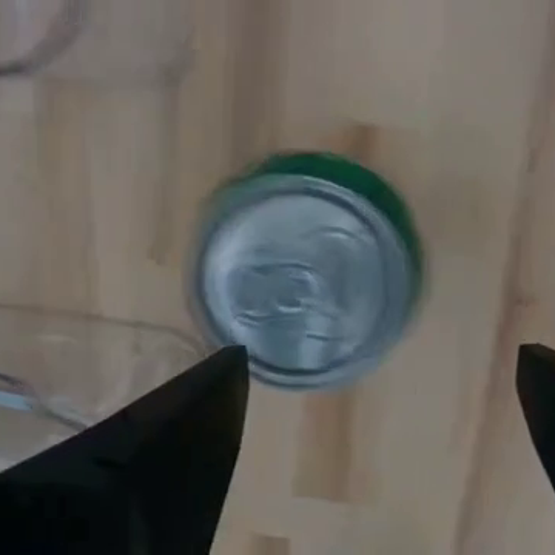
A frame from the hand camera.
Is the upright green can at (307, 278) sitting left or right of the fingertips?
Left.

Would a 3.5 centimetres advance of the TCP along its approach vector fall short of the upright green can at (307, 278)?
No.

